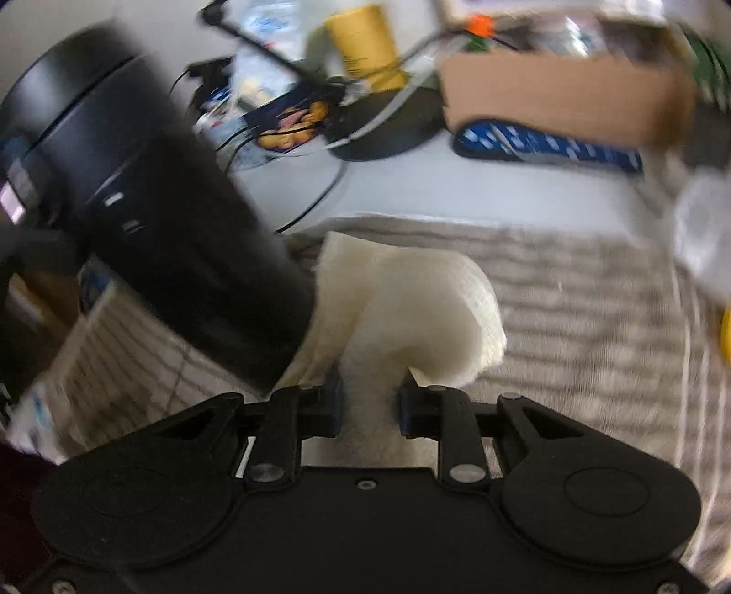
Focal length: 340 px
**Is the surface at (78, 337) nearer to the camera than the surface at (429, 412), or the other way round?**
the surface at (429, 412)

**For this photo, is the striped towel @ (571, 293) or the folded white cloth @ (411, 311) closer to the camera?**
the folded white cloth

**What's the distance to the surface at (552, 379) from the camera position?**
15.9 centimeters

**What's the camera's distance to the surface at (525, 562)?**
3.2 centimeters

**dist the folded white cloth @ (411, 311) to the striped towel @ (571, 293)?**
12.0 centimeters

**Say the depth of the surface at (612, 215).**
21.0 centimeters

